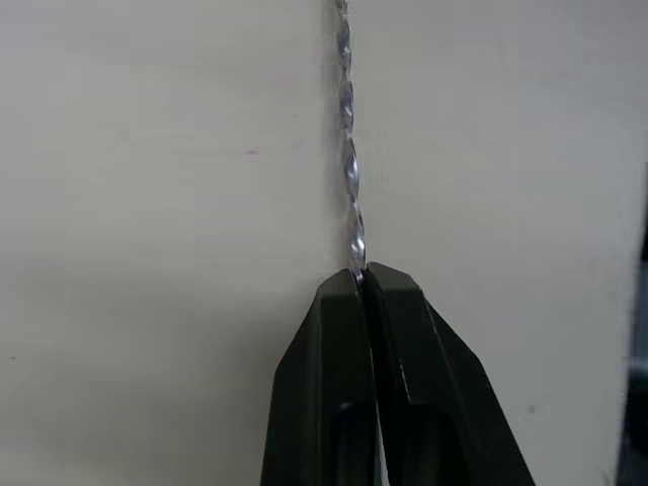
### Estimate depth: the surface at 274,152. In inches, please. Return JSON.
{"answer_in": 4.5}

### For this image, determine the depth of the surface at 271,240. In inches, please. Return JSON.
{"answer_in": 4.2}

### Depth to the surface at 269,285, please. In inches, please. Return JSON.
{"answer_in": 4.1}

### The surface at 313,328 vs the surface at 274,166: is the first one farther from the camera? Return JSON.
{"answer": false}

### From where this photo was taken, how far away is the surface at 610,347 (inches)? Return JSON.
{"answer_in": 4.0}

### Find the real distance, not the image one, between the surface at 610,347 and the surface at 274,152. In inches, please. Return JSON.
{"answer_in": 4.0}

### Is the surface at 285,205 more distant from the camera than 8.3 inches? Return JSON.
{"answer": false}

